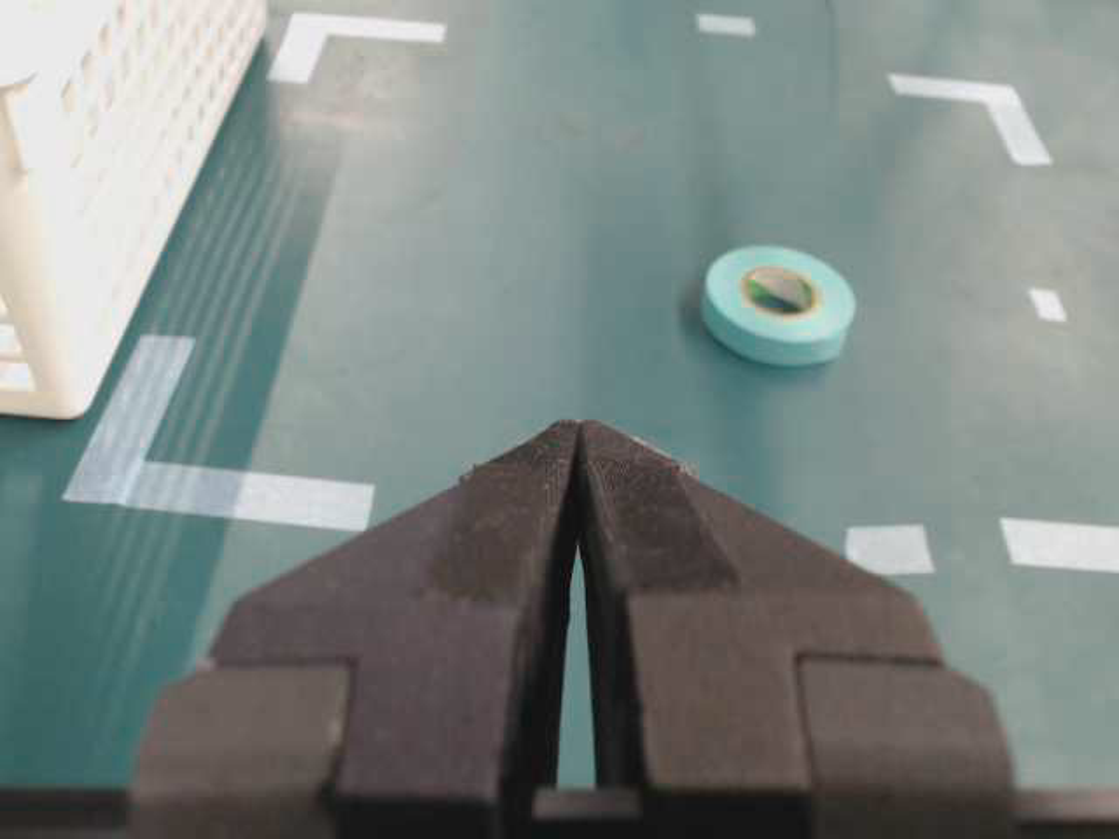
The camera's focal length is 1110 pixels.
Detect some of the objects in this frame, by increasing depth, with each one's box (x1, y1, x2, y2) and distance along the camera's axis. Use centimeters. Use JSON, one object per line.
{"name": "white plastic basket", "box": [0, 0, 266, 418], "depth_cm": 33.1}
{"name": "teal tape roll", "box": [703, 246, 857, 365], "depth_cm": 41.9}

